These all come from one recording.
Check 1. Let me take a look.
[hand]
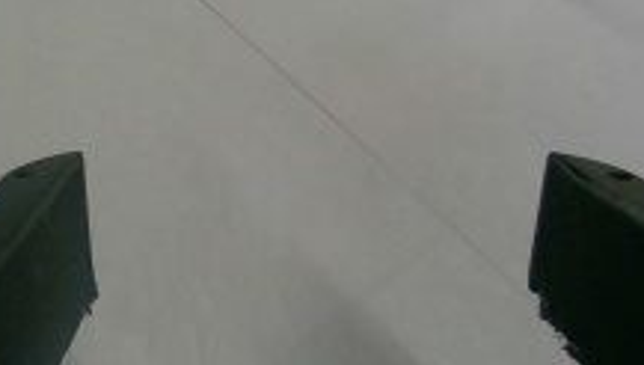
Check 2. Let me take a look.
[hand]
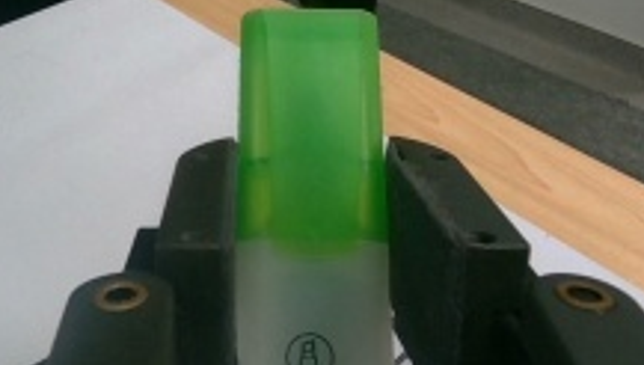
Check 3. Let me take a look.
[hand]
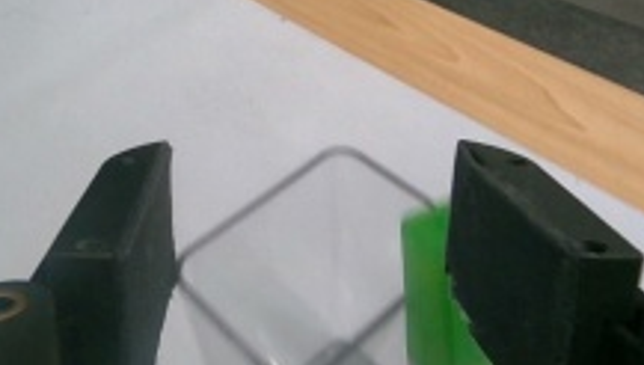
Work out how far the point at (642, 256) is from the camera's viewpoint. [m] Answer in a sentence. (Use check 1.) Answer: The point at (642, 256) lies at roughly 0.081 metres from the camera.
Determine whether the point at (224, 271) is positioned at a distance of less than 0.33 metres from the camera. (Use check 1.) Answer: yes
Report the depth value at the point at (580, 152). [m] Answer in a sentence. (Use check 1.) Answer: The camera sees the point at (580, 152) at a depth of 0.186 metres.
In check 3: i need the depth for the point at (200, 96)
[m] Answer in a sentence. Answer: The point at (200, 96) sits 0.355 metres from the camera.
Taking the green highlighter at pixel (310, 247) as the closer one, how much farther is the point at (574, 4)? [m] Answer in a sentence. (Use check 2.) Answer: Taking the green highlighter at pixel (310, 247) as the reference, the point at (574, 4) is farther away by 1.597 metres.
